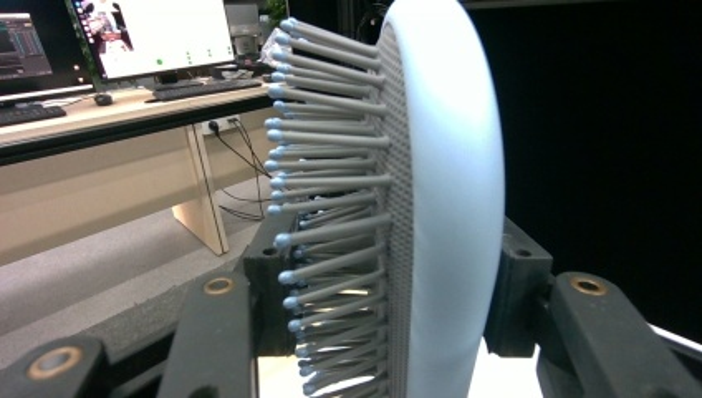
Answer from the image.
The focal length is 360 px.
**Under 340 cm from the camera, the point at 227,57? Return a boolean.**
True

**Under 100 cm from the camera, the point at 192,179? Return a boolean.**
False

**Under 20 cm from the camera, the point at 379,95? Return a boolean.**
True

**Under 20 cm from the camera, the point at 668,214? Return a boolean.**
False

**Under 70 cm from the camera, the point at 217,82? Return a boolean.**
False

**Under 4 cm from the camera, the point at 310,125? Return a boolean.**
False

